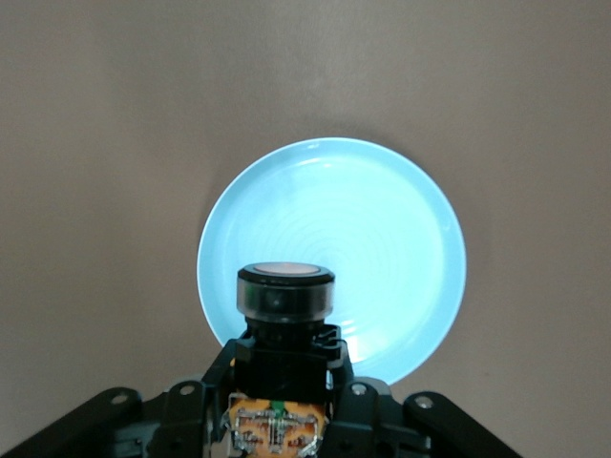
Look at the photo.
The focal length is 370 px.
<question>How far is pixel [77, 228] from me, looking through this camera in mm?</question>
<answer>Approximately 265 millimetres</answer>
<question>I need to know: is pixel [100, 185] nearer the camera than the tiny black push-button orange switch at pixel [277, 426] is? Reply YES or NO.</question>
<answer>NO</answer>
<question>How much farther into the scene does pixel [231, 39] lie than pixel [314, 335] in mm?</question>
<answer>Approximately 112 millimetres</answer>
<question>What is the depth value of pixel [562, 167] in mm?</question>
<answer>Approximately 266 millimetres</answer>
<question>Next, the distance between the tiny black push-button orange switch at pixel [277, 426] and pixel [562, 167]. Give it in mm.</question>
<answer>Approximately 266 millimetres</answer>
